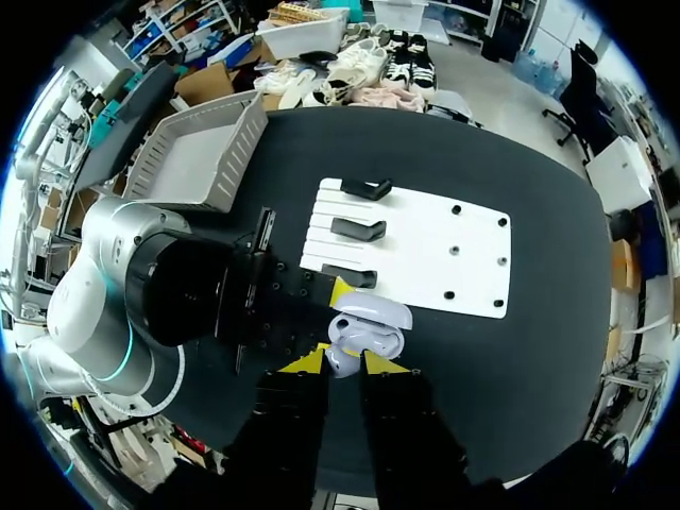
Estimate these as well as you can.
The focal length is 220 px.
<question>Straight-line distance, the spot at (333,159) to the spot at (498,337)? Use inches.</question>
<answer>14.7</answer>
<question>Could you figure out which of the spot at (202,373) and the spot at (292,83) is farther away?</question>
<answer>spot at (292,83)</answer>
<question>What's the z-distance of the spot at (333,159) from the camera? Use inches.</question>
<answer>13.0</answer>
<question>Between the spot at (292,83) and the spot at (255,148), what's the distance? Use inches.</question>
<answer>22.3</answer>
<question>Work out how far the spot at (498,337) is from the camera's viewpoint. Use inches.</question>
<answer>10.2</answer>
